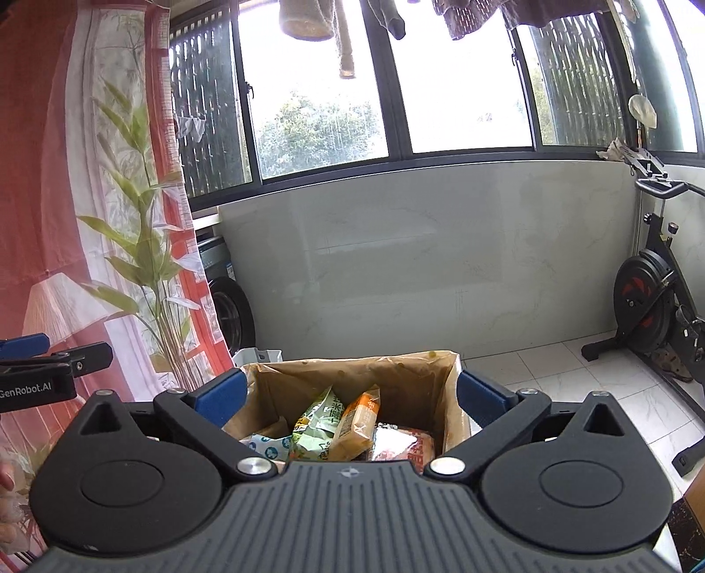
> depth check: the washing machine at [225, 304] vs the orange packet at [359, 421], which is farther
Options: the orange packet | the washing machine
the washing machine
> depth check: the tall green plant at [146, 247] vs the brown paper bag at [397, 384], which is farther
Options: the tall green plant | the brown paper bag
the tall green plant
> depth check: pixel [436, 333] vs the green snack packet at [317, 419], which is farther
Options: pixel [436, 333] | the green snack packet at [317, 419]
pixel [436, 333]
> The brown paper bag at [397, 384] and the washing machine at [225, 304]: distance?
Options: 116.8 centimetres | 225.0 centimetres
116.8 centimetres
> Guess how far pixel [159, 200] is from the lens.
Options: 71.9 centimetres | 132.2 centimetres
71.9 centimetres
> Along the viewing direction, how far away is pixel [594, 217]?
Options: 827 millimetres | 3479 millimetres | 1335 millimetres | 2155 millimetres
1335 millimetres
